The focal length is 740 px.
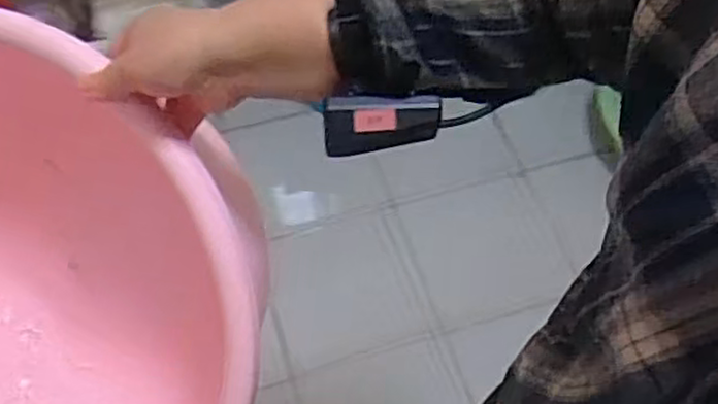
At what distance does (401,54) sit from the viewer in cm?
42.2

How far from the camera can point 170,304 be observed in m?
0.850

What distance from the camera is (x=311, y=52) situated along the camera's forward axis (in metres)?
0.445

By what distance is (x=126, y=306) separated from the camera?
836 millimetres

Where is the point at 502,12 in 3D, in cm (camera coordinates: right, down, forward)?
(8.0, -10.5, 41.2)

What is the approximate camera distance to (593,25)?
36.8 centimetres

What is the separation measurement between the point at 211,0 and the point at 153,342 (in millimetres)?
1157

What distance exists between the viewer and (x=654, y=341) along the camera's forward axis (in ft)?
0.912

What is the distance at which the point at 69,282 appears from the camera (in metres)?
0.811

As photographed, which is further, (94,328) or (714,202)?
(94,328)

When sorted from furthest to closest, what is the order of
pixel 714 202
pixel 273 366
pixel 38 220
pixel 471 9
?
pixel 273 366 > pixel 38 220 > pixel 471 9 > pixel 714 202

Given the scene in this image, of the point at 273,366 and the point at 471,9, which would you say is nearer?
the point at 471,9

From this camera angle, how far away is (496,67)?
16.86 inches

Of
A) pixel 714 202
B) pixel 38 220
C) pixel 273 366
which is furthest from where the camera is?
pixel 273 366

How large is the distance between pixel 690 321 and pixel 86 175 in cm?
65.6

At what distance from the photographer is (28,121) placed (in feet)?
2.382

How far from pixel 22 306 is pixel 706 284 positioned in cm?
73.0

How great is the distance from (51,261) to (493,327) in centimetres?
97.6

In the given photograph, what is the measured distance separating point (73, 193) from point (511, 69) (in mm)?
530

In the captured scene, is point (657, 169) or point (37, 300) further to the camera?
point (37, 300)

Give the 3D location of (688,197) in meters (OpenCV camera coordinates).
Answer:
(0.113, -0.002, 0.256)

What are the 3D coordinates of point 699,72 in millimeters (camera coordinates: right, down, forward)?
(114, -43, 250)

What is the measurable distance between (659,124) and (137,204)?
64.2cm
